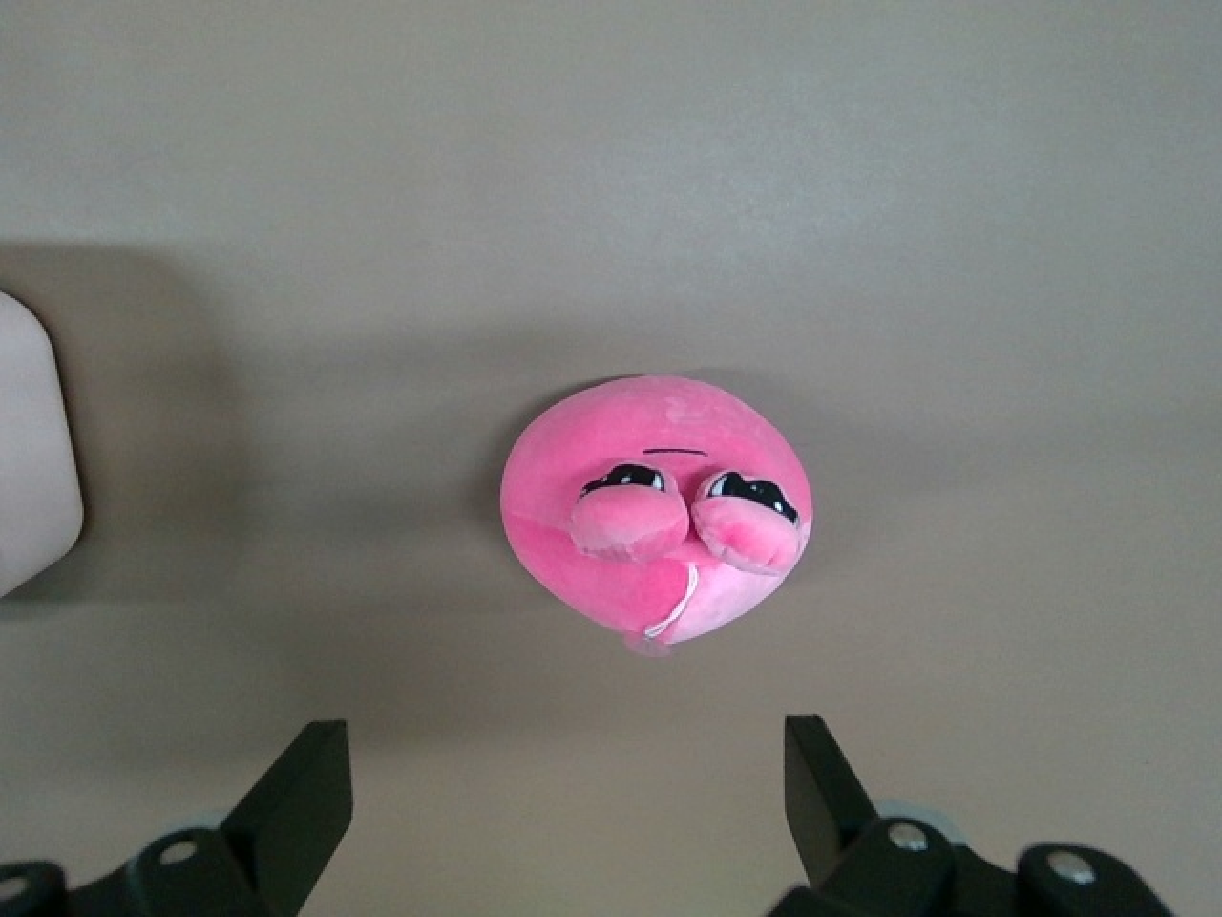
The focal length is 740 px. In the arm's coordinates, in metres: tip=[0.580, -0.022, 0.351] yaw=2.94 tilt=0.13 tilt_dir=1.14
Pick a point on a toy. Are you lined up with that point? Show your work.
Toy: at (653, 501)
Where the gripper would land: (599, 498)
Offset right in the image: about 0.024 m
Offset up in the image: about 0.001 m
Image right, in the arm's axes = (cos(yaw), sin(yaw)) = (cos(2.94), sin(2.94)) = (-0.980, 0.200)
Image up, in the arm's axes = (-sin(yaw), cos(yaw)) = (-0.200, -0.980)
Move = offset right * image right + offset up * image up = 0.024 * (-0.980, 0.200) + 0.001 * (-0.200, -0.980) = (-0.024, 0.004) m
Goal = tip + move = (0.580, -0.022) + (-0.024, 0.004) = (0.556, -0.018) m
Distance to move = sqrt((-0.024)^2 + 0.004^2) = 0.024 m
Lined up (within 0.02 m)? 0.024 >= 0.02, so no
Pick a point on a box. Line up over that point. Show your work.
Box: at (27, 449)
Where the gripper would land: (599, 498)
Offset right in the image: about -0.350 m
Offset up in the image: about 0.000 m
Image right, in the arm's axes = (cos(yaw), sin(yaw)) = (cos(2.94), sin(2.94)) = (-0.980, 0.200)
Image up, in the arm's axes = (-sin(yaw), cos(yaw)) = (-0.200, -0.980)
Move = offset right * image right + offset up * image up = -0.350 * (-0.980, 0.200) + 0.000 * (-0.200, -0.980) = (0.343, -0.070) m
Goal = tip + move = (0.580, -0.022) + (0.343, -0.070) = (0.923, -0.092) m
Distance to move = sqrt(0.343^2 + (-0.070)^2) = 0.350 m
Lined up already (within 0.02 m)? 0.350 >= 0.02, so no
